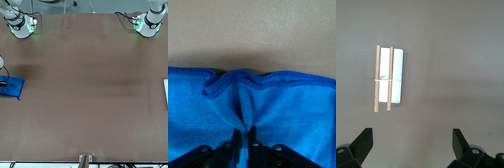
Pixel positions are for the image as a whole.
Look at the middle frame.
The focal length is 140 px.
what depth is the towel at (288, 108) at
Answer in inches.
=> 5.6 inches
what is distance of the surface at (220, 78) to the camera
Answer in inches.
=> 5.0 inches
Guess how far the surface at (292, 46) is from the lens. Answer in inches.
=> 4.9 inches
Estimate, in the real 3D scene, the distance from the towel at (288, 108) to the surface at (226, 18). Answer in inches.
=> 4.2 inches
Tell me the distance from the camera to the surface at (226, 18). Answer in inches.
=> 4.7 inches
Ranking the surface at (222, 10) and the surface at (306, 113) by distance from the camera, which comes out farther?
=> the surface at (306, 113)
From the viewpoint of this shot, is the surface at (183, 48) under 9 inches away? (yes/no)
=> yes
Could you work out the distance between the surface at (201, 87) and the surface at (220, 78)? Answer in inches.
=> 0.9 inches
